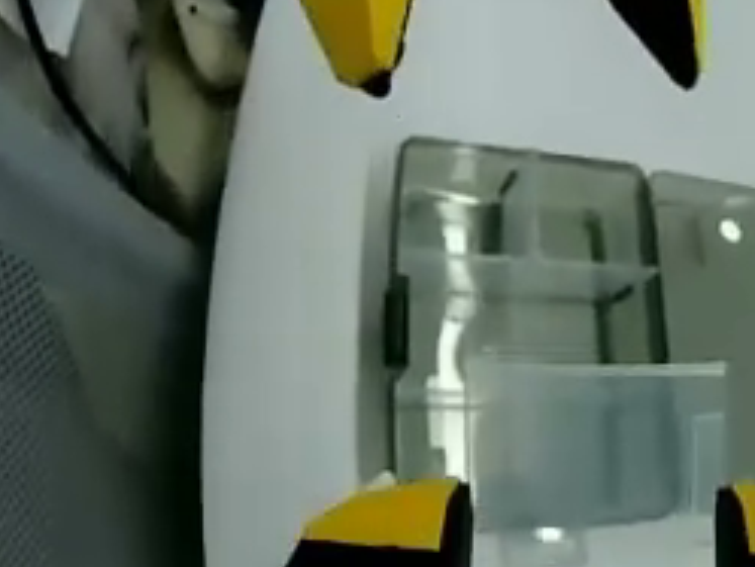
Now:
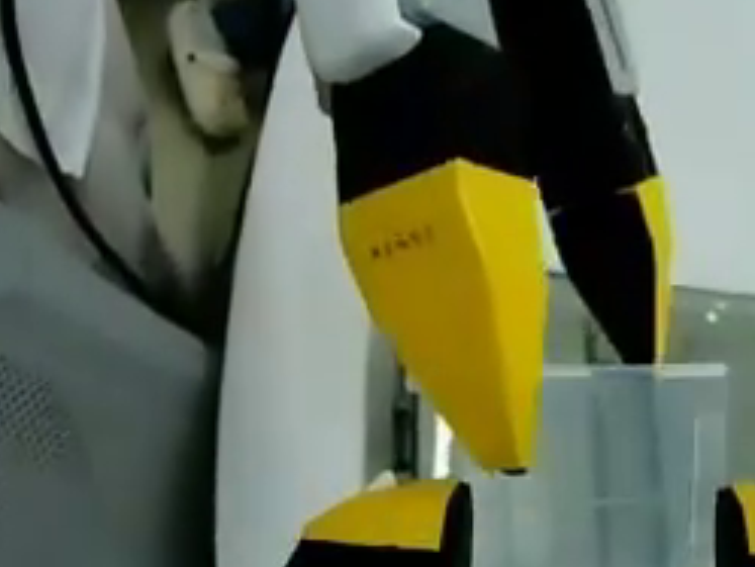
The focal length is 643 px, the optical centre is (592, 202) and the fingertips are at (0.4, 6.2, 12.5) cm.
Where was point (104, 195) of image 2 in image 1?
[93, 88]
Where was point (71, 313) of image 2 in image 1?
[52, 190]
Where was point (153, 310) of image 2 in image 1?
[139, 203]
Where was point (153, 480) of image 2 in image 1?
[135, 384]
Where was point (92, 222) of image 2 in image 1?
[82, 114]
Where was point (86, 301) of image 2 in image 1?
[69, 180]
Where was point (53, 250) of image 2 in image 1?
[34, 122]
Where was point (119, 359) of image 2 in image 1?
[101, 244]
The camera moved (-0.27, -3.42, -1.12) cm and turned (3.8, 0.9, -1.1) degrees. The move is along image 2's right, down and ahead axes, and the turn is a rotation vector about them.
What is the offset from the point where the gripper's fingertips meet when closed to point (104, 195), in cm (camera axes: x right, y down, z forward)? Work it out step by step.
Match in image 1: (93, 88)
Lens distortion: too large to triangulate
Depth by eye: about 22.2 cm
Right of the camera: about -21.3 cm
Down from the camera: about -0.3 cm
From the fingertips = (right, down, depth) - fingertips = (-21.3, -0.3, 22.2) - (0.4, 6.2, 12.5) = (-21.7, -6.5, 9.7) cm
Between the fingers? no
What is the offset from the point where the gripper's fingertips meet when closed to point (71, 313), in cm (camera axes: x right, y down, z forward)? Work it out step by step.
Match in image 1: (52, 190)
Lens distortion: too large to triangulate
Depth by eye: about 16.2 cm
Right of the camera: about -17.6 cm
Down from the camera: about 3.8 cm
From the fingertips = (right, down, depth) - fingertips = (-17.6, 3.8, 16.2) - (0.4, 6.2, 12.5) = (-18.0, -2.4, 3.7) cm
Between the fingers? no
